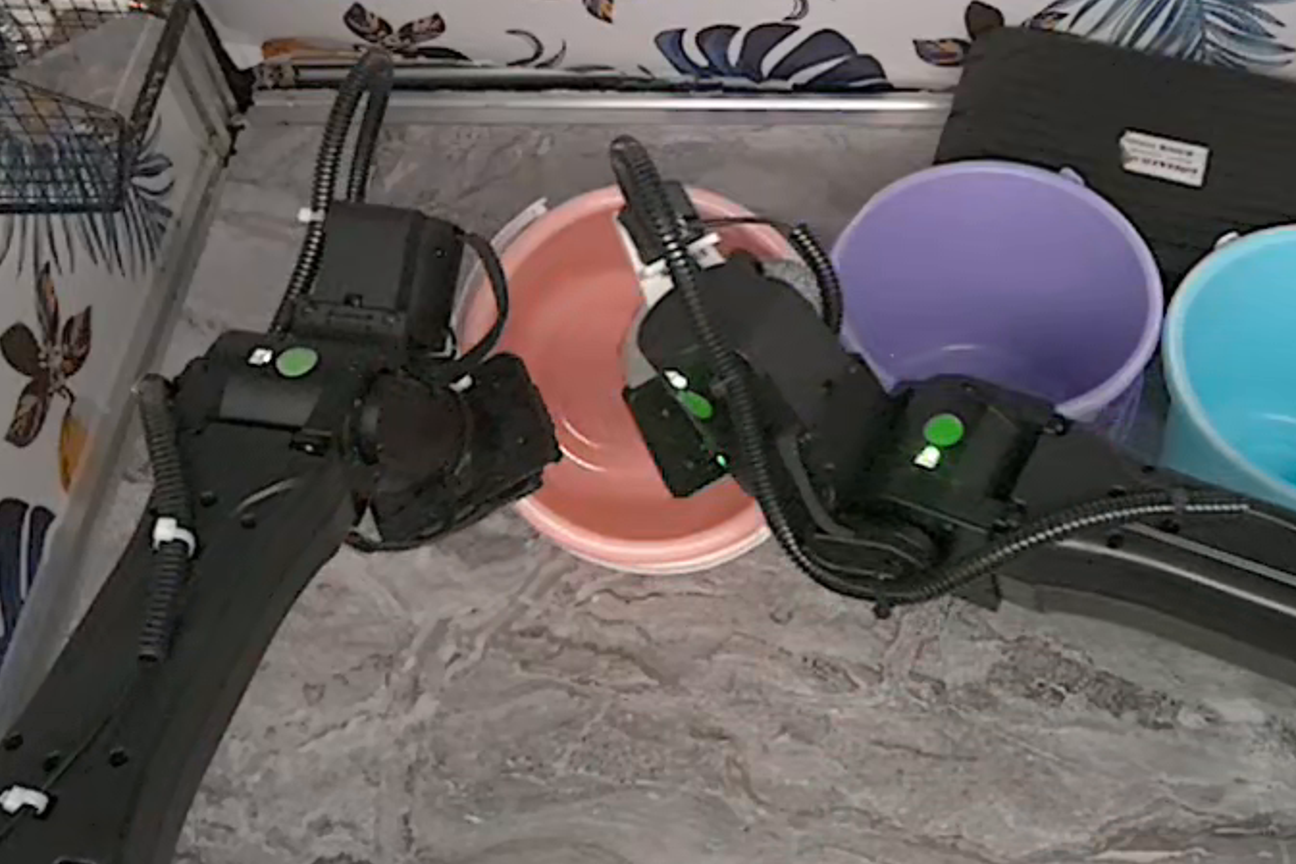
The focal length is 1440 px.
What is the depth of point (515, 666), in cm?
92.5
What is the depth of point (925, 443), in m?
0.559
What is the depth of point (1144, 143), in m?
1.119
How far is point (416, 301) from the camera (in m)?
0.652
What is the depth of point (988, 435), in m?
0.565
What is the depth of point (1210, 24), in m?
1.214
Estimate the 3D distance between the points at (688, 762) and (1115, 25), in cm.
69.0
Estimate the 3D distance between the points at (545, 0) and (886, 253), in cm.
45.1
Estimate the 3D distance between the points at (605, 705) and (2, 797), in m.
0.504
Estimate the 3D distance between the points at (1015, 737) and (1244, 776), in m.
0.141
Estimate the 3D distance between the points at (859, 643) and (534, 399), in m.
0.310
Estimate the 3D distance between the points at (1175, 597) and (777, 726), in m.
0.461
